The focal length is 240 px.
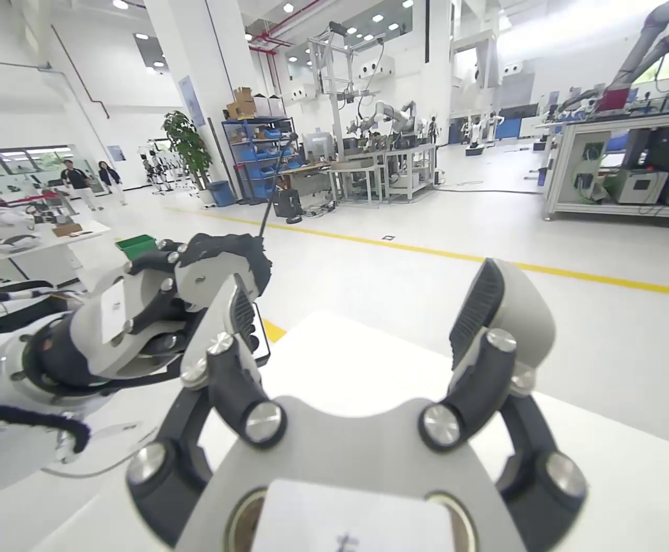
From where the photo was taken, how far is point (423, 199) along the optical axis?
383.6cm

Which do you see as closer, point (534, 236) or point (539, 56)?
point (534, 236)

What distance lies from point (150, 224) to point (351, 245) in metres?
3.625

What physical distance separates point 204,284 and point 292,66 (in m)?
7.875

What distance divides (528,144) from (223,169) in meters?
7.097

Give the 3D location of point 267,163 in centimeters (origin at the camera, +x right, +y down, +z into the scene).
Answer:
(-179.5, -196.5, 480.7)

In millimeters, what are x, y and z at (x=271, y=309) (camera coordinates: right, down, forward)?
(-627, 389, 1756)

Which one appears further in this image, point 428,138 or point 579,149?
point 428,138

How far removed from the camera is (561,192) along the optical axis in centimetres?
247.9

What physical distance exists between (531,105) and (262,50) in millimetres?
6722

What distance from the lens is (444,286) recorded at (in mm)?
1776

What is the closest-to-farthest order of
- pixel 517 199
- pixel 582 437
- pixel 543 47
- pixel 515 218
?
1. pixel 582 437
2. pixel 515 218
3. pixel 517 199
4. pixel 543 47

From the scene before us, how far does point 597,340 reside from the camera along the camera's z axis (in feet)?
3.942

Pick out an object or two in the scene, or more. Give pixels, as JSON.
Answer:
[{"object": "upright zip tie", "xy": [266, 215]}]

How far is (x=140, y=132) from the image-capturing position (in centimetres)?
546.8

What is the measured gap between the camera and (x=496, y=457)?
0.300 m

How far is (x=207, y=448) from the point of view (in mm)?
342

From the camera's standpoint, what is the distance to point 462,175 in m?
4.774
